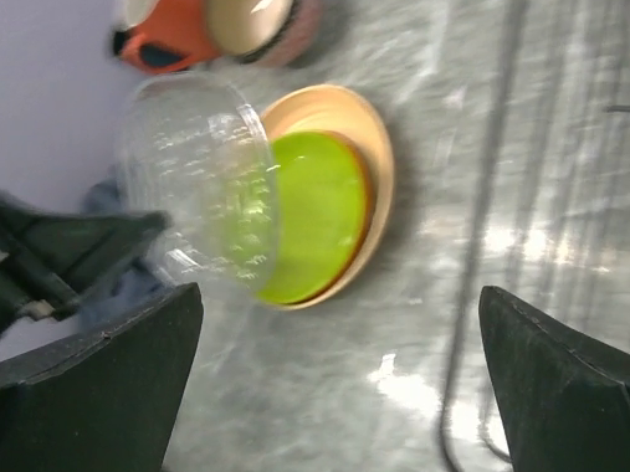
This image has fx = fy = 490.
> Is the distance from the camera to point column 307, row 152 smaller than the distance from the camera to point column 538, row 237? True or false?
false
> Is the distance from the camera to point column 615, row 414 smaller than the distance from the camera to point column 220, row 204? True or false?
true
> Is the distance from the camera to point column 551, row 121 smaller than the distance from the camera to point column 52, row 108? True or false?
true
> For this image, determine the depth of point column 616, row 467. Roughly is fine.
3 in
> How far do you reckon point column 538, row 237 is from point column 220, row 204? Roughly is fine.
9 in
